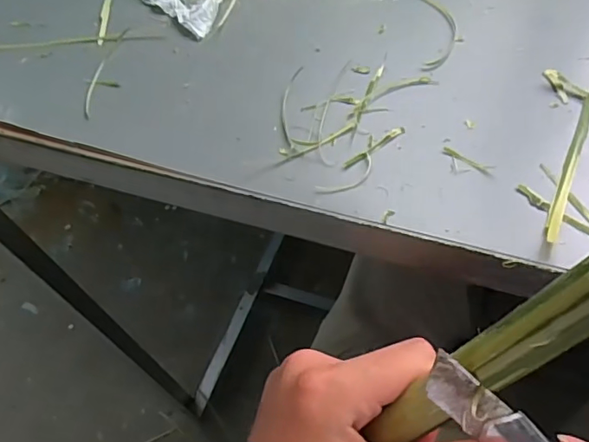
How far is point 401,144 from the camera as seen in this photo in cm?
27.4

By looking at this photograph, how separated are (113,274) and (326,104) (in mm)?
1007

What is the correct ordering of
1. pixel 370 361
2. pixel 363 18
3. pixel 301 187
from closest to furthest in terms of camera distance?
1. pixel 370 361
2. pixel 301 187
3. pixel 363 18

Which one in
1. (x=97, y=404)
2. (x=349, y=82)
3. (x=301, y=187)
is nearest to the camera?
(x=301, y=187)

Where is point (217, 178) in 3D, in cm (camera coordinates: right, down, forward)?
(-3.9, -2.1, 26.6)

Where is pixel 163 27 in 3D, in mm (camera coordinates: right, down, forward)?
(-89, -131, 354)

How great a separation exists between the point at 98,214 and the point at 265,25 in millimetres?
1060

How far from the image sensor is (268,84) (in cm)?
31.1

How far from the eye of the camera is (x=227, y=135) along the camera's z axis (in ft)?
0.955

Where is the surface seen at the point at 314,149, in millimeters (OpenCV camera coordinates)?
(11, -38, 277)

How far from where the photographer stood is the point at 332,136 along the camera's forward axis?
282 mm

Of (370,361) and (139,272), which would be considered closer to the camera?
(370,361)

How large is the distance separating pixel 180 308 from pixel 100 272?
20.7 cm

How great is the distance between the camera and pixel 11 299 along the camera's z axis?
1.187m

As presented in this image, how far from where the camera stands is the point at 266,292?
1094 mm

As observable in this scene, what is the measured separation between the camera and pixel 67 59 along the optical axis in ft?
1.135

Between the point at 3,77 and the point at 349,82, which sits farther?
the point at 3,77

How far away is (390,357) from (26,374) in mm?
1060

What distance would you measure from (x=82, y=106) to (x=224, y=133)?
9.5cm

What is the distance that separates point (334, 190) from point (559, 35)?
0.602 ft

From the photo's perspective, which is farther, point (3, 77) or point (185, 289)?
point (185, 289)

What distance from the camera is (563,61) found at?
0.975ft

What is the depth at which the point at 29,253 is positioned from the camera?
0.539 m
